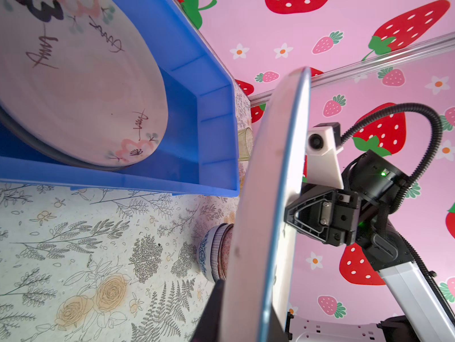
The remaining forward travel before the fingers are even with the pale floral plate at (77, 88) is 6 in.
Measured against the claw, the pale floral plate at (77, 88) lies left.
